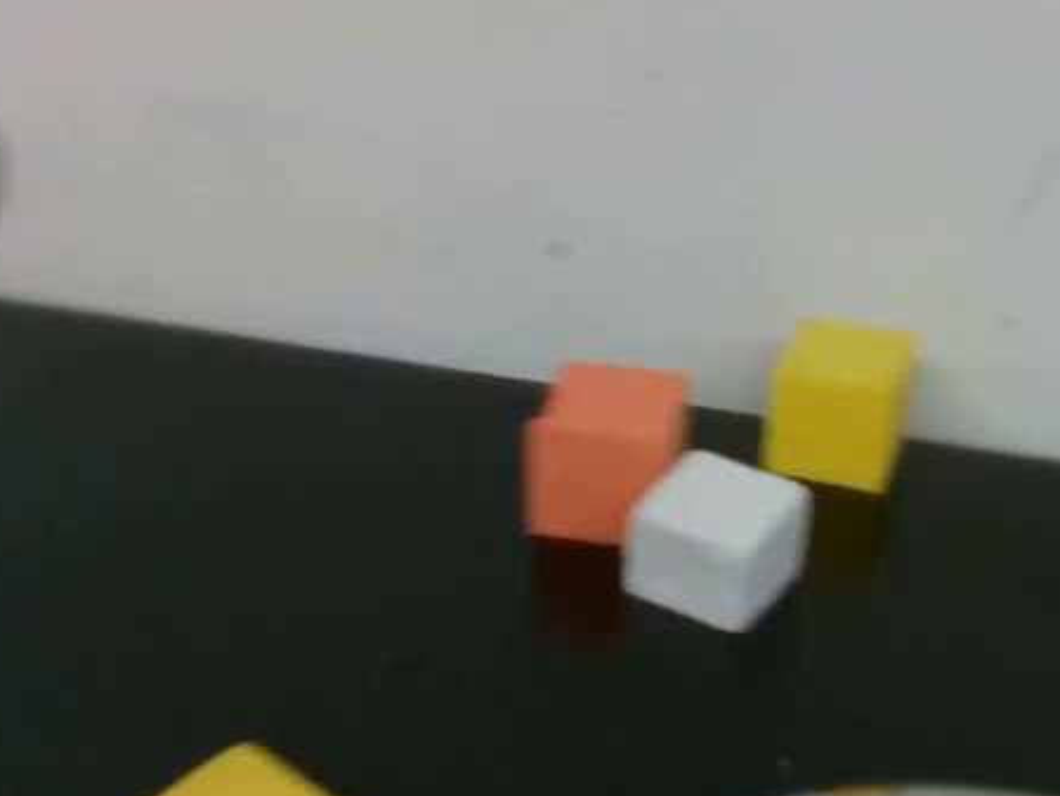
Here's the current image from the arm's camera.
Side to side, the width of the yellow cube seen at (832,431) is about 0.04 m.
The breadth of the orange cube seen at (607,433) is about 0.04 m.
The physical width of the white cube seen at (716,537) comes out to 0.05 m.
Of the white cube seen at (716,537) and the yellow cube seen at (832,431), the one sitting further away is the yellow cube.
